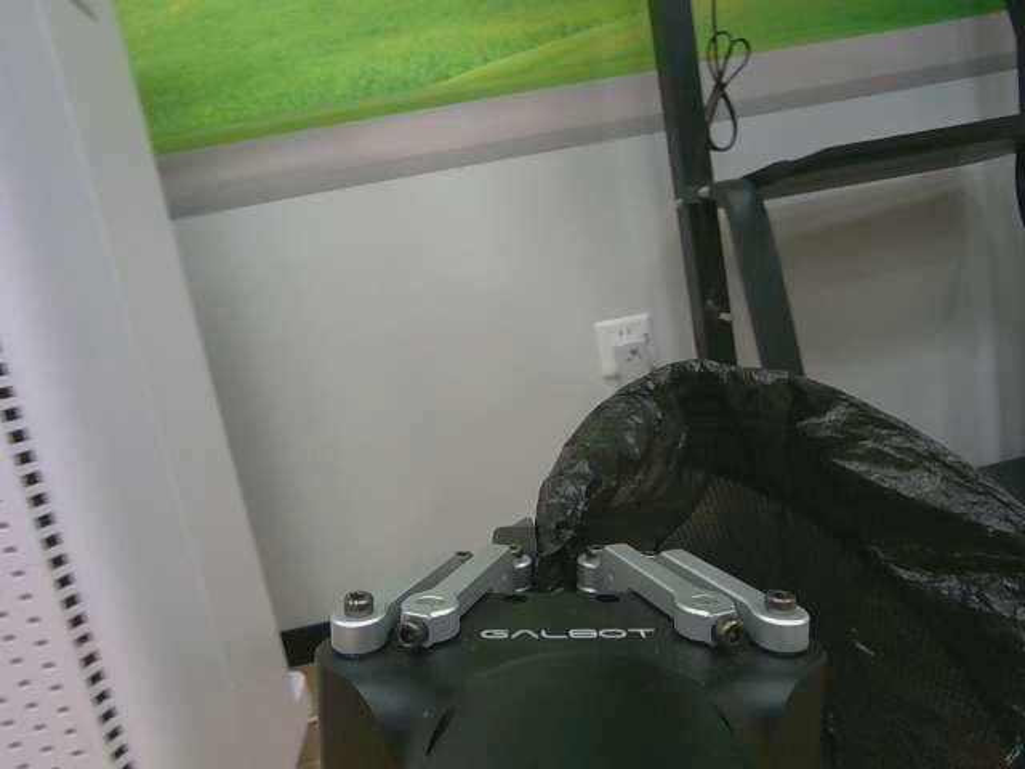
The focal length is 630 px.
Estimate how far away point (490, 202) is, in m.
0.902
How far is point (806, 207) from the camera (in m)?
0.949
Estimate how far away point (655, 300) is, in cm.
94.8
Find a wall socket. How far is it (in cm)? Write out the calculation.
Location: (628, 335)
Edge pixels: (599, 353), (653, 344)
Size in pixels = √((653 − 599)² + (353 − 344)²) = 55 px
True size ≈ 8.1 cm
Depth = focal length × true size ÷ size in pixels = 630 × 8.1 ÷ 55 = 92.8 cm
